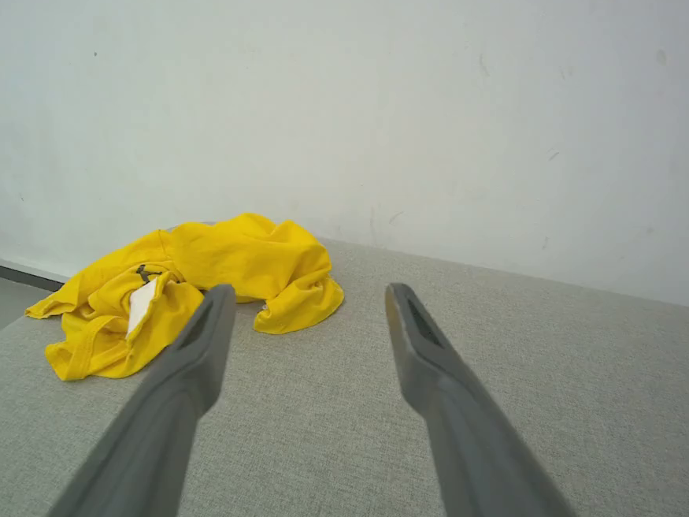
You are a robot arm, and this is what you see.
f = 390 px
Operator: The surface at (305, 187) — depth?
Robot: 0.634 m
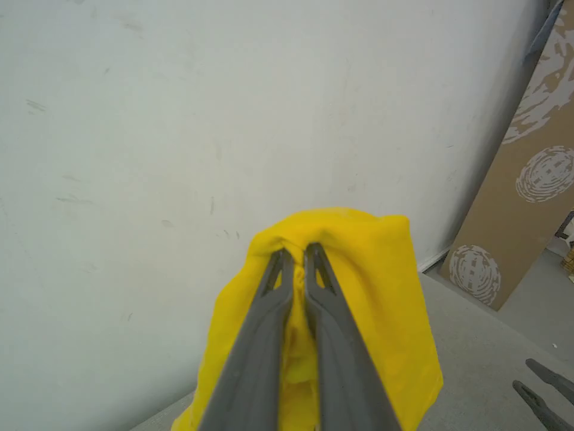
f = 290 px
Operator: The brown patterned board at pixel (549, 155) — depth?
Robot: 0.683 m
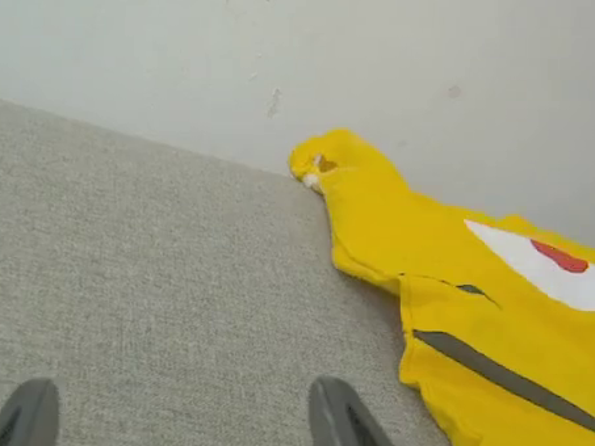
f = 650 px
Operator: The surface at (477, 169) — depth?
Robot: 0.538 m
